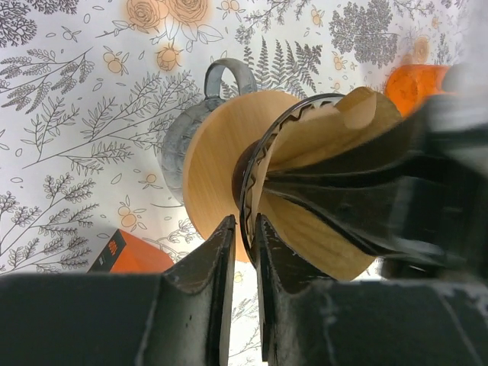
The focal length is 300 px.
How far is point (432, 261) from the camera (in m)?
0.086
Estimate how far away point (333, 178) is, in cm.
14.0
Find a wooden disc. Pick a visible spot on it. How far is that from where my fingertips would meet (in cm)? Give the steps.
Where the fingertips would meet: pixel (244, 223), depth: about 14.9 cm
Wooden disc: pixel (239, 122), depth: about 18.2 cm
Ahead = object depth - fingertip depth = 18.2 - 14.9 = 3.3 cm
Right of the fingertips: about -0.3 cm
Down from the fingertips: about -5.7 cm
Total distance = sqrt(ahead^2 + right^2 + down^2) = sqrt(3.3^2 + (-0.3)^2 + (-5.7)^2) = 6.6 cm
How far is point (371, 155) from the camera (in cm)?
12.3
